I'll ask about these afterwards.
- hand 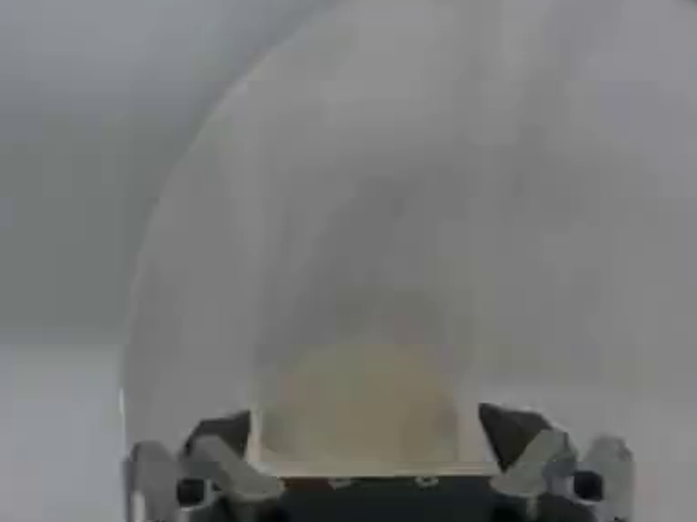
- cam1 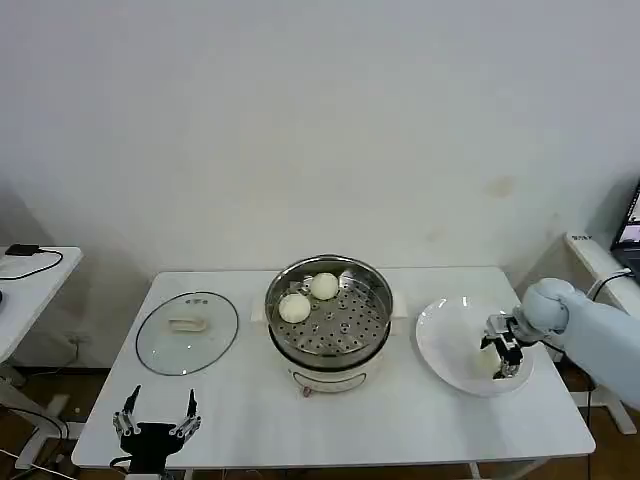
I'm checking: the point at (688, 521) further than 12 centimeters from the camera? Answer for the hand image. Yes.
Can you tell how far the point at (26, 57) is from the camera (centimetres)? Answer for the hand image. 21.4
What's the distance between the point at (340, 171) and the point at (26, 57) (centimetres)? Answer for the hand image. 12.0
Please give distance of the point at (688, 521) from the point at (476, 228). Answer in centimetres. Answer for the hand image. 16.2
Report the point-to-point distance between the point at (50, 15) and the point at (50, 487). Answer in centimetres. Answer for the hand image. 17.3
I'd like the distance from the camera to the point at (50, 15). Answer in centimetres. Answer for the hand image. 21.5
